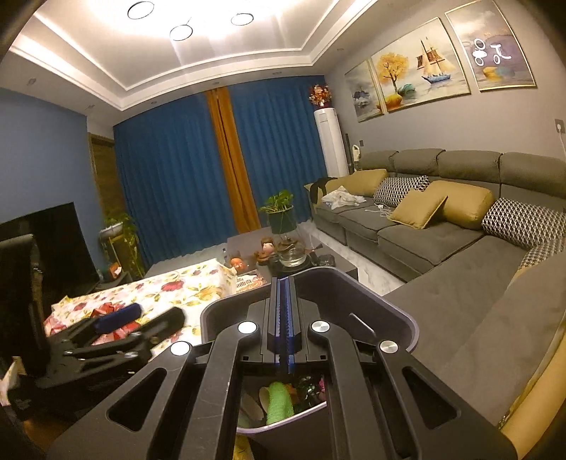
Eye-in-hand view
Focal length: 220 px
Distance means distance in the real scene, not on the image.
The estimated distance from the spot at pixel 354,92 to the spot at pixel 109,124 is 3.82 meters.
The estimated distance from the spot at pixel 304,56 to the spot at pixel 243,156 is 1.93 meters.
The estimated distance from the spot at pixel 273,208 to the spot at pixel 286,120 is 2.33 meters.
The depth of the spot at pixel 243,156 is 3.18 meters.
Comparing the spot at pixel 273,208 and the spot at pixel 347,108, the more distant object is the spot at pixel 347,108.
